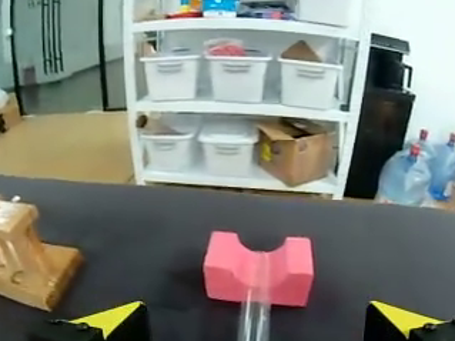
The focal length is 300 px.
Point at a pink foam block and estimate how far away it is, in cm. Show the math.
Position in the image: (230, 267)
Endpoints: (204, 265), (312, 272)
Size in the image = √((312 − 204)² + (272 − 265)²) = 108 px
Actual size ≈ 7.9 cm
Depth = focal length × actual size ÷ size in the image = 300 × 7.9 ÷ 108 = 21.9 cm
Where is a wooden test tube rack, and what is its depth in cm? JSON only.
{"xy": [36, 268], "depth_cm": 19.0}
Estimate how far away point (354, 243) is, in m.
0.31
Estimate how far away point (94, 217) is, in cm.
30.6
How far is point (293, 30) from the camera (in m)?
1.20
